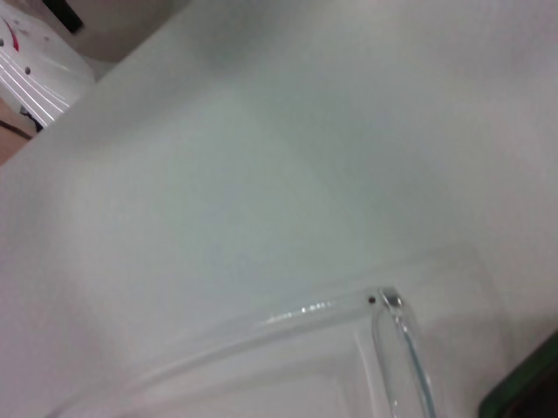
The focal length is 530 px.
Could you estimate how far the spot at (530, 42) is from the camera?
about 20.5 cm
Q: distance between the spot at (509, 64) and the spot at (490, 346)?
about 10.8 cm
how about the spot at (509, 64), is it farther than 10 cm from the camera
yes
What's the z-distance of the spot at (241, 202) from the camera?
about 19.9 cm
Depth to the spot at (271, 232), please.
about 19.9 cm
If you measured straight from the spot at (241, 202) to the spot at (271, 232) with a ruler, what would you get?
about 1.6 cm
